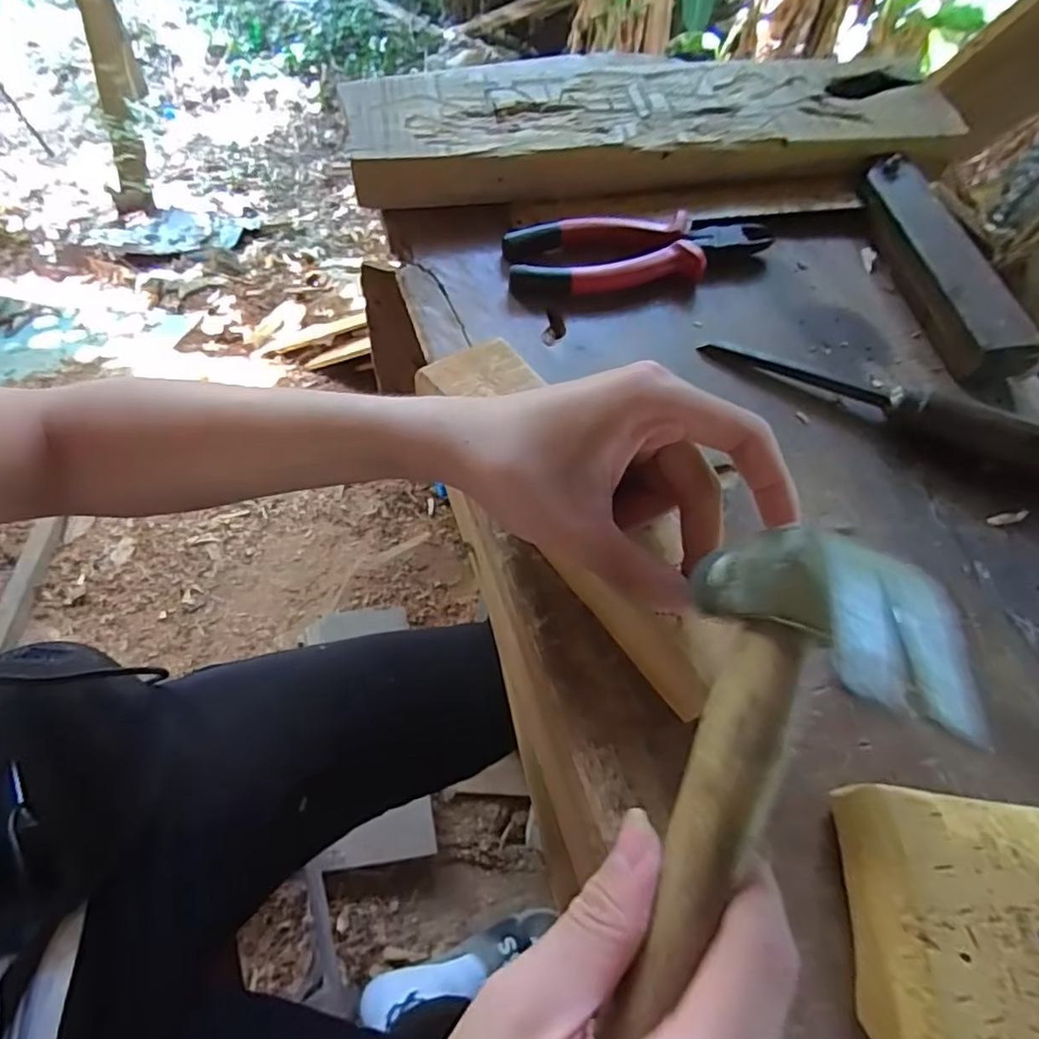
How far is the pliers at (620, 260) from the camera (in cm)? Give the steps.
Edges: (501, 256), (774, 241)
Actual span across the line of sight ~ 19.2 cm
Span in pixels = sqrt((774 - 501)**2 + (256 - 241)**2) = 273 px
Focal length ~ 620 px
Distance = focal length * actual span / span in pixels = 620 * 19.2 / 273 = 43.6 cm
